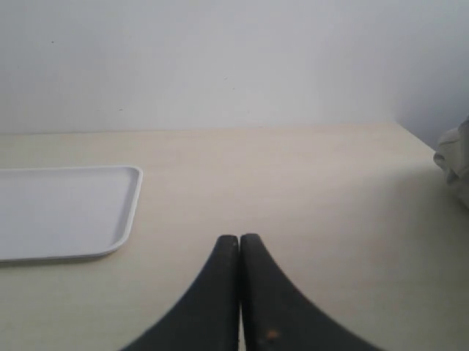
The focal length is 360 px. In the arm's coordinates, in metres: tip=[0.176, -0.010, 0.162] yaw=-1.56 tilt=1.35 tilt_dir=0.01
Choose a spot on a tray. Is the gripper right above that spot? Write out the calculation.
Tray: pixel (59, 212)
Spot straight below the gripper: below the picture
Offset right in the picture ~ -0.208 m
Offset up in the picture ~ 0.264 m
Picture right, in the arm's axes = (cos(yaw), sin(yaw)) = (cos(-1.56), sin(-1.56)) = (0.011, -1.000)
Picture up, in the arm's axes = (-sin(yaw), cos(yaw)) = (1.000, 0.011)
Move = offset right * picture right + offset up * picture up = -0.208 * (0.011, -1.000) + 0.264 * (1.000, 0.011) = (0.262, 0.211) m
New position = tip + move = (0.176, -0.010) + (0.262, 0.211) = (0.438, 0.201) m
Length of the move = sqrt(0.262**2 + 0.211**2) = 0.336 m
Lined up (within 0.02 m)? 0.336 >= 0.02, so no
